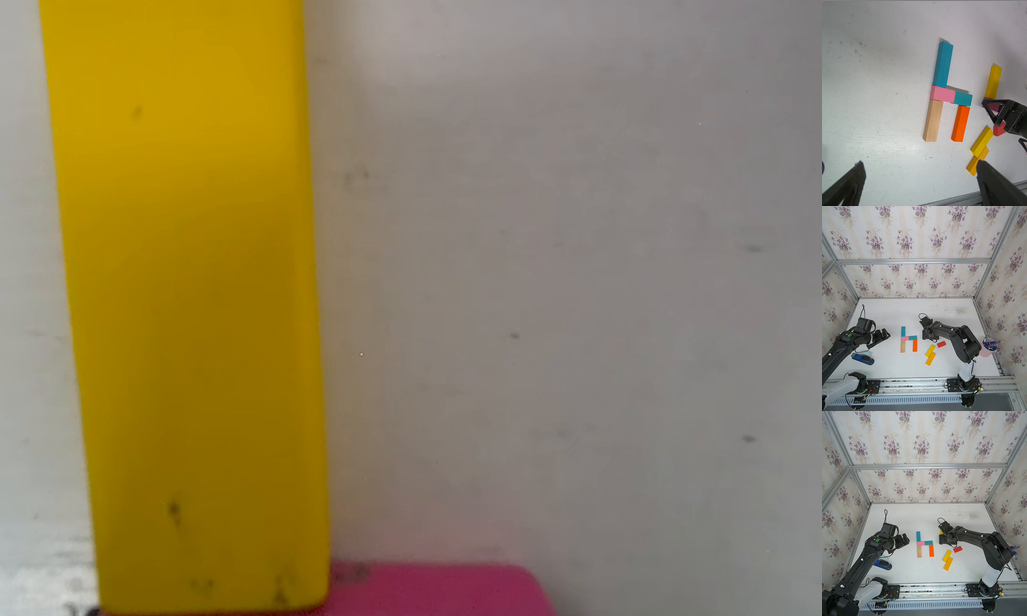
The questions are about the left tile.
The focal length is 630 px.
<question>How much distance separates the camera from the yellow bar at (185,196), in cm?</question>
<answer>7.4 cm</answer>
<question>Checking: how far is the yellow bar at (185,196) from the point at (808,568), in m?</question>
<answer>0.105 m</answer>
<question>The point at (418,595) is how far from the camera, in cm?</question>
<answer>9.1 cm</answer>
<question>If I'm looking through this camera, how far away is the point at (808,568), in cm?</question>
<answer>10.7 cm</answer>
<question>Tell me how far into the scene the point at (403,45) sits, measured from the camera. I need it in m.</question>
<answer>0.088 m</answer>
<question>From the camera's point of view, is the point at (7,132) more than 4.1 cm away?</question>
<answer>yes</answer>
